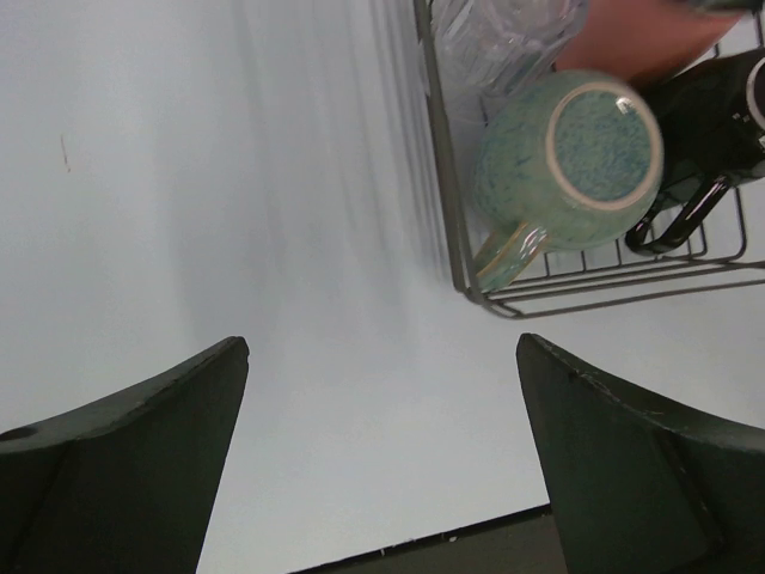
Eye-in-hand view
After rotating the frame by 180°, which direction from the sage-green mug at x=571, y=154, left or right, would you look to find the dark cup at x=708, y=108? Left.
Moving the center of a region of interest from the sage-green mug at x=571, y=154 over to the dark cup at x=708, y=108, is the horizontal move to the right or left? Right.
